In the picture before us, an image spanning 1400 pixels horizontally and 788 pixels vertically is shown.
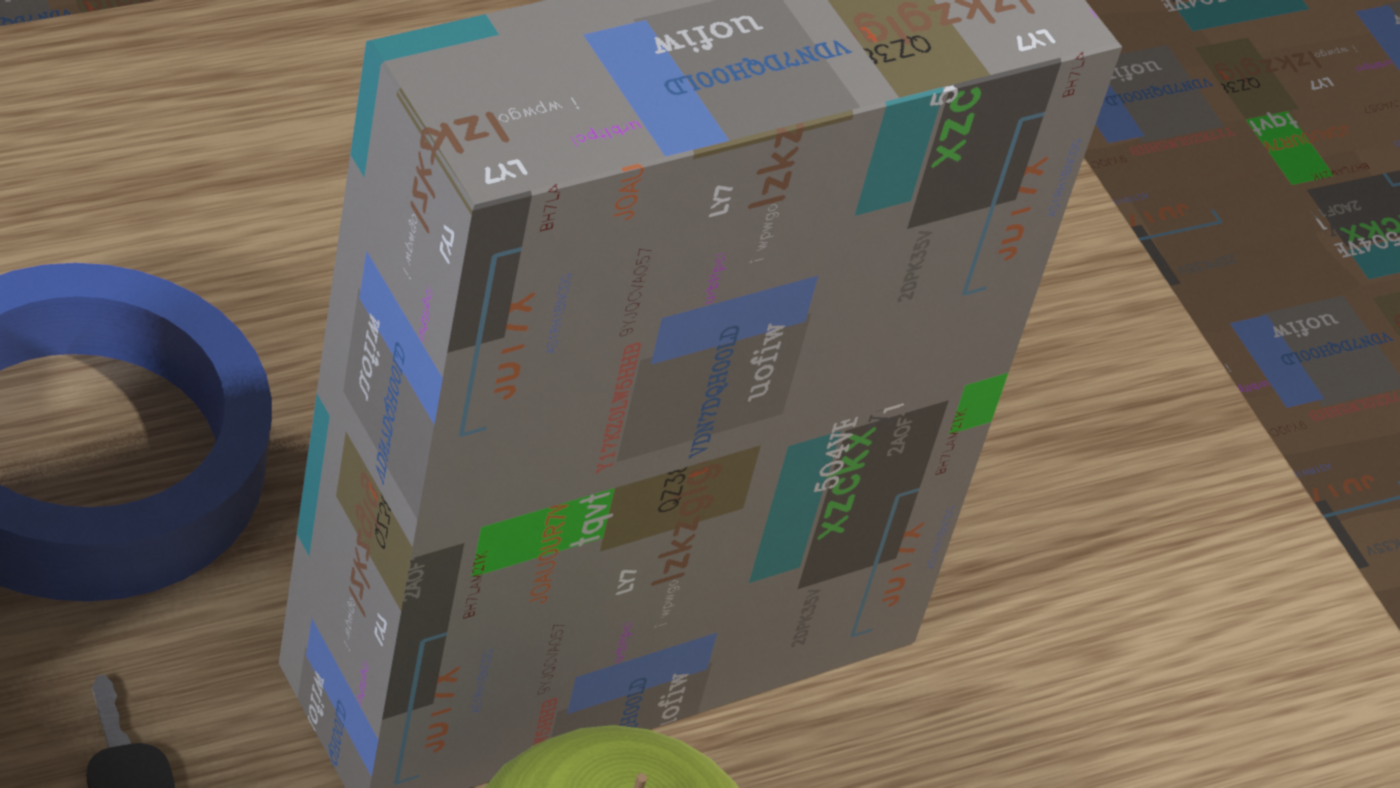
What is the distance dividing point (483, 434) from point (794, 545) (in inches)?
5.17

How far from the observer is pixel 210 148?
43.20 inches

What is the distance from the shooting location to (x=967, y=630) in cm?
102.3

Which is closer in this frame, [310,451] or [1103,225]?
[310,451]

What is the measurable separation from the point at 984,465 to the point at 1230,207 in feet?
3.51

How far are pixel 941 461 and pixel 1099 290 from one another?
18.9 cm

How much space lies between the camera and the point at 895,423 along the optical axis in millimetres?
925

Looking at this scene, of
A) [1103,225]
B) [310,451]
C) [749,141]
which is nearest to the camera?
[749,141]

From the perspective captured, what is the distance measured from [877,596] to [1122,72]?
48.08 inches

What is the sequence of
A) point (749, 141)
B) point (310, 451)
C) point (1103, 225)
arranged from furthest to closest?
point (1103, 225) → point (310, 451) → point (749, 141)

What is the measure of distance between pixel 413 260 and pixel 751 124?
8.1cm

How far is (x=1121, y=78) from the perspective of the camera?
2162mm

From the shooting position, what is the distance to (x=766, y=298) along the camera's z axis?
33.68 inches

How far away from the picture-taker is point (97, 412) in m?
1.02

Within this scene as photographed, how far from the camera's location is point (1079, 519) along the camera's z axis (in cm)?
105.8

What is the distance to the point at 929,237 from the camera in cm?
87.0

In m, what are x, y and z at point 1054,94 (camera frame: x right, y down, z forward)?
(0.082, -0.070, 0.850)

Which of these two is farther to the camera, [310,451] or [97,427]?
[97,427]

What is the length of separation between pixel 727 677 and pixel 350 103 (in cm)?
24.5

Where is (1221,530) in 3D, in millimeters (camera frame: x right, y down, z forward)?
(152, 40, 1064)

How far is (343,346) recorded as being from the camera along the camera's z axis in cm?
86.9

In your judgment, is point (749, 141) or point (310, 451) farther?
point (310, 451)

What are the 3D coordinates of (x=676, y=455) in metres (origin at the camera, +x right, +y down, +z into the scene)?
(-0.006, 0.015, 0.887)
